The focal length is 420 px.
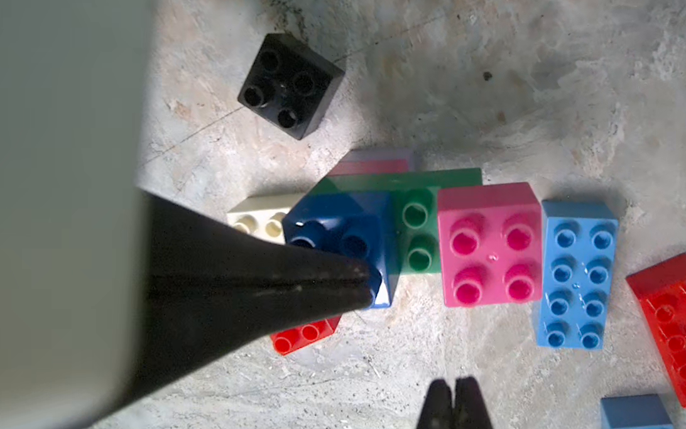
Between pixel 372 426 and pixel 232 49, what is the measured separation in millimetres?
207

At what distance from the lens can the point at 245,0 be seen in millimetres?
193

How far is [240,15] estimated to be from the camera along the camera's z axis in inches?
7.73

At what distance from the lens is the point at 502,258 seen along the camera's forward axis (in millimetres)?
123

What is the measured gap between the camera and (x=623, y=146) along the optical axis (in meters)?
0.17

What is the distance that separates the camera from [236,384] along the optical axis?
0.906ft

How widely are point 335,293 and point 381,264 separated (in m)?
0.02

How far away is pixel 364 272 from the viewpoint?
0.13 meters

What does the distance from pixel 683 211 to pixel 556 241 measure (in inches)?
2.75

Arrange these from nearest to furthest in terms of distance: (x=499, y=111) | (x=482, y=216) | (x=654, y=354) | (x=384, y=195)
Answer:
(x=482, y=216)
(x=384, y=195)
(x=499, y=111)
(x=654, y=354)

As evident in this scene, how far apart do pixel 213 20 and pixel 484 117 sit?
0.13m

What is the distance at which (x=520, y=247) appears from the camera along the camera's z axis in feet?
0.39

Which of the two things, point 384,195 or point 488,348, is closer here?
point 384,195

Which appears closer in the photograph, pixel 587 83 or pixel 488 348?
pixel 587 83

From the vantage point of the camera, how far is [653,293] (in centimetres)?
17.3

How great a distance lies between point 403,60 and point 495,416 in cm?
19.0

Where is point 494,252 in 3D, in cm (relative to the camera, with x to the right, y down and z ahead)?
(4.6, 1.1, 12.3)

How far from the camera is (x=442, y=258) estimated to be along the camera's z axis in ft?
0.41

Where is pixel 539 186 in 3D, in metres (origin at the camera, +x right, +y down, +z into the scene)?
(0.093, -0.012, 0.187)

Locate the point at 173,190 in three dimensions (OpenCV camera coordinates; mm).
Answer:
(-81, -13, 239)

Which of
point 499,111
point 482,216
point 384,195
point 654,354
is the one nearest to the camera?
point 482,216

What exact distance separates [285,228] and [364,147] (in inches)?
2.92

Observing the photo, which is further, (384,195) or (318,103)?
(318,103)
